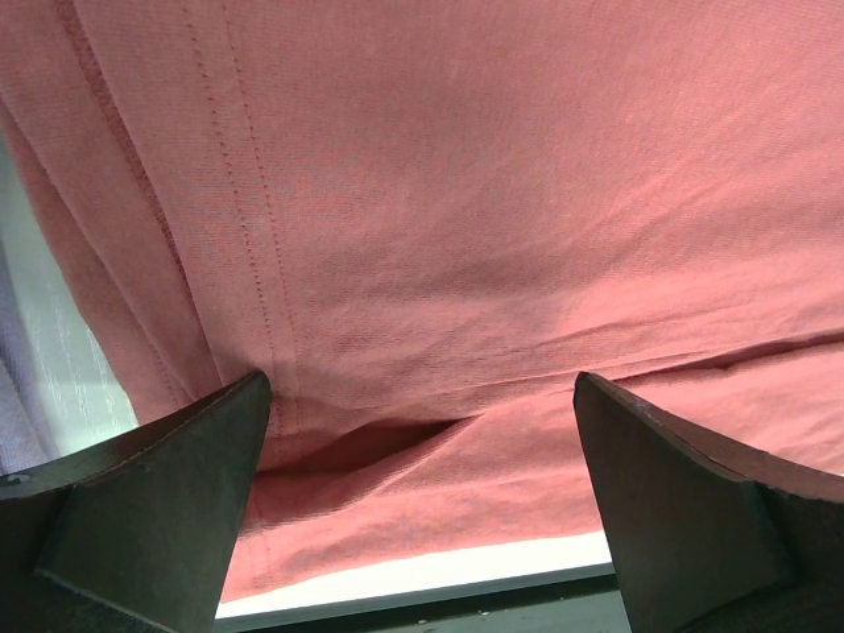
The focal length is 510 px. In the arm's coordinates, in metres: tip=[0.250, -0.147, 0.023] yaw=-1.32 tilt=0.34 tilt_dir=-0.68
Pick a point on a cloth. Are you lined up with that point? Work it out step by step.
Cloth: at (420, 210)
Where the gripper would land: (413, 392)
Gap right in the picture ≈ 0.004 m
Gap up in the picture ≈ 0.055 m
Picture right, in the arm's axes = (cos(yaw), sin(yaw)) = (cos(-1.32), sin(-1.32)) = (0.248, -0.969)
Picture up, in the arm's axes = (-sin(yaw), cos(yaw)) = (0.969, 0.248)
Move = gap right × picture right + gap up × picture up = 0.004 × (0.248, -0.969) + 0.055 × (0.969, 0.248) = (0.054, 0.010) m
Target = tip + move = (0.250, -0.147) + (0.054, 0.010) = (0.304, -0.137) m
Distance to move = √(0.054² + 0.010²) = 0.055 m
Lined up (within 0.02 m)? 0.055 ≥ 0.02, so no
